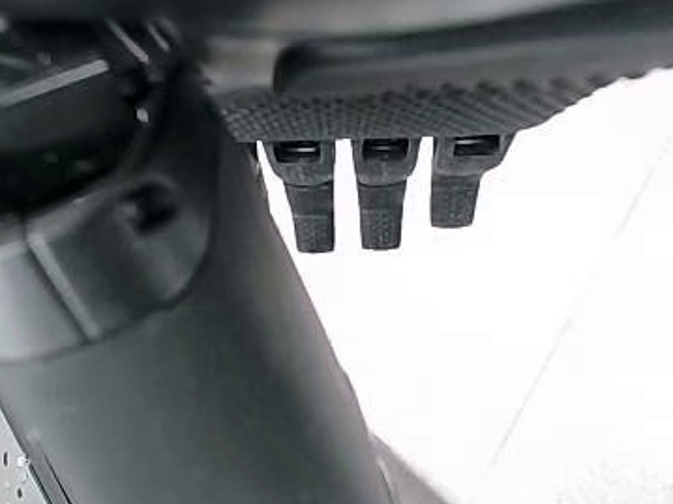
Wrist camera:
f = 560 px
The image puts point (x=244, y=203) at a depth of 0.062 m.
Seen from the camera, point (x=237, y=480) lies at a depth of 0.061 m.
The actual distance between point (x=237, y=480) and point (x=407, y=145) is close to 0.078 m.
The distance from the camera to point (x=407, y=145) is 0.118 m.
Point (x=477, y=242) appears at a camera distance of 0.642 m.
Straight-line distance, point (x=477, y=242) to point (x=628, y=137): 0.175 m.
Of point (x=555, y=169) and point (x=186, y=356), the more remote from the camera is point (x=555, y=169).
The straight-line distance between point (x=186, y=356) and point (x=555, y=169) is 0.598 m.
